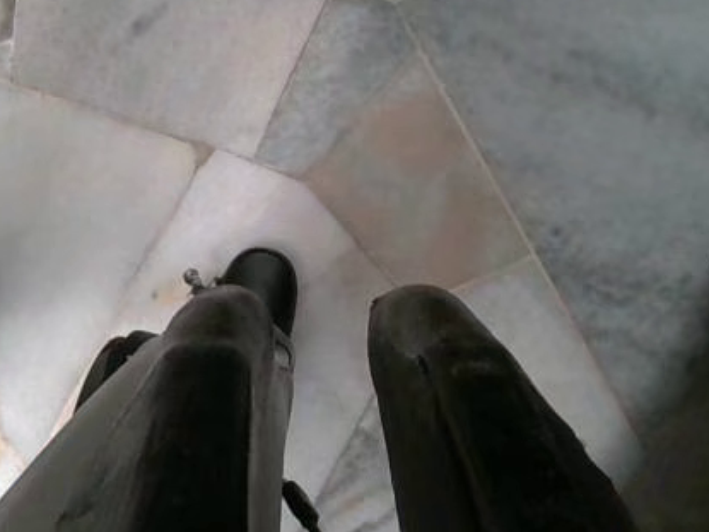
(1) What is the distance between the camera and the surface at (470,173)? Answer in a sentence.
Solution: Relative to the camera, the surface at (470,173) sits at a depth of 64.1 cm.
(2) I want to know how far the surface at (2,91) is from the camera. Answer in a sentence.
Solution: Looking through the camera, the surface at (2,91) is about 59.5 cm away.
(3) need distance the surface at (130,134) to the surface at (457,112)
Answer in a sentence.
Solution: The surface at (130,134) and the surface at (457,112) sit about 29.8 cm from each other.
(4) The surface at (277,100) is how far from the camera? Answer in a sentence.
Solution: Relative to the camera, the surface at (277,100) sits at a depth of 61.9 cm.
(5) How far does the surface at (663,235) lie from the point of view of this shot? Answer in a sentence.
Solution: Measured from the camera, the surface at (663,235) is 66.4 cm away.
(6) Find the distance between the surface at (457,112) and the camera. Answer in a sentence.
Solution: The distance between the lens and the surface at (457,112) is 63.4 cm.
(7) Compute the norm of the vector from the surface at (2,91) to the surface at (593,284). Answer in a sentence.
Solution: Measured point to point, the surface at (2,91) and the surface at (593,284) are 57.5 cm apart.
